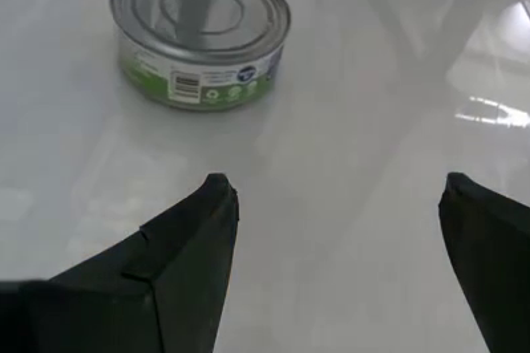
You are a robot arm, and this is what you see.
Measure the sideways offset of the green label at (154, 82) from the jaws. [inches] Just about 2.9 inches to the left.
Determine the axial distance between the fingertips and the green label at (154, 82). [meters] 0.091 meters forward.
